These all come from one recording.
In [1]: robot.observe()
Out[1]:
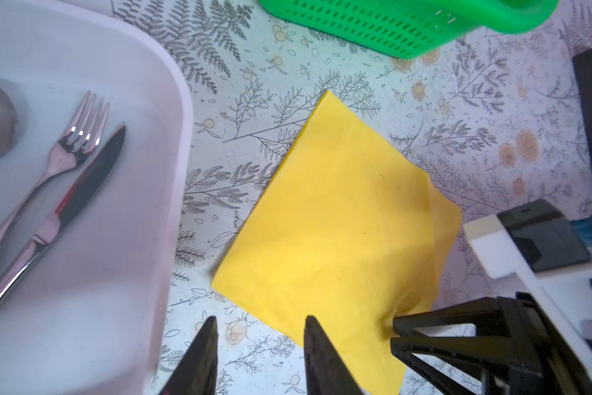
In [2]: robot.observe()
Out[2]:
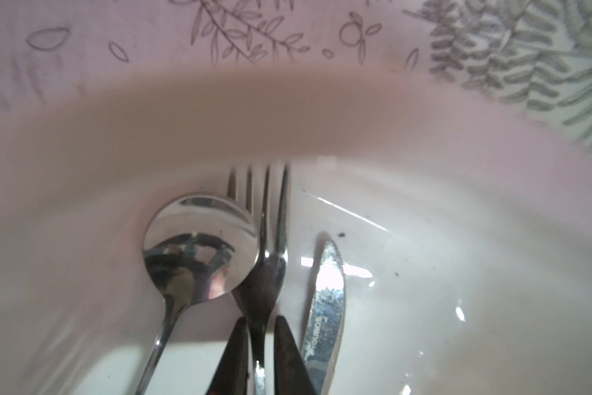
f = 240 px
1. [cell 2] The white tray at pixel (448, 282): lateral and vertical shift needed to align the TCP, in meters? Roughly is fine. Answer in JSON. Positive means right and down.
{"right_m": 0.08, "down_m": -0.01}
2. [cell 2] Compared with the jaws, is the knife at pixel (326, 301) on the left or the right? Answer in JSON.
{"estimate": "right"}
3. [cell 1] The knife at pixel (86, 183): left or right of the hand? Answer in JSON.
{"estimate": "left"}
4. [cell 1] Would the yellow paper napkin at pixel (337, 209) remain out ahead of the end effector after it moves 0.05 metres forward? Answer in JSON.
{"estimate": true}
